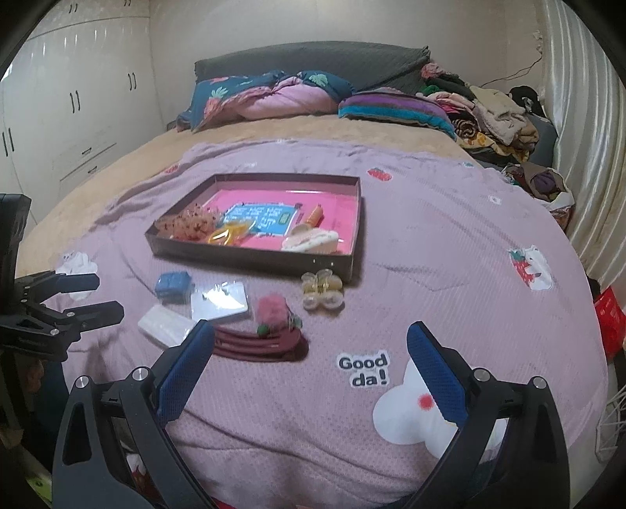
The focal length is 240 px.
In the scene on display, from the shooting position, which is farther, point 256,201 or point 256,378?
point 256,201

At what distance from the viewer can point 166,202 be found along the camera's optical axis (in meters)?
0.445

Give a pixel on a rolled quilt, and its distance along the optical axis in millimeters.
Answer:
[274, 98], 1152 millimeters

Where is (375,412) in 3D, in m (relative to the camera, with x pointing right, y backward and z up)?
(0.055, -0.168, -0.132)

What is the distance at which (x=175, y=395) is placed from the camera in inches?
2.63

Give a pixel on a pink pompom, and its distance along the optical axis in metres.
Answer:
(272, 309), 0.221 metres

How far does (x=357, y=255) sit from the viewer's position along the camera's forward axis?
306mm

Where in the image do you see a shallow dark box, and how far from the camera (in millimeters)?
[250, 257], 272 millimeters

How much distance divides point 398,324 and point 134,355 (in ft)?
0.952

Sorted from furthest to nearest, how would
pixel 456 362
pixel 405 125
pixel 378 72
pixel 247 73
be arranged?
pixel 247 73 → pixel 378 72 → pixel 405 125 → pixel 456 362

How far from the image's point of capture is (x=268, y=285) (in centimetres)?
27.2

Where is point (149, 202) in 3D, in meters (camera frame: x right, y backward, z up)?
(-0.370, -0.450, 0.125)

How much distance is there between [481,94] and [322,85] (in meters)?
1.266

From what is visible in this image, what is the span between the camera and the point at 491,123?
3.566ft

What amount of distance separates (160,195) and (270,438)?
53.7 cm

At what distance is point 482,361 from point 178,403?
25.9cm

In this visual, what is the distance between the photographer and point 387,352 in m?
0.206

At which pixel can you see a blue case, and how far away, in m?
[173,285], 0.248 m

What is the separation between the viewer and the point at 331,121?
105.3 centimetres

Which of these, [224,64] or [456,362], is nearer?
[456,362]

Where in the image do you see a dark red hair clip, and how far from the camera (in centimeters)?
(258,344), 21.4 centimeters

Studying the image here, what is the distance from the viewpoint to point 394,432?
0.505 ft
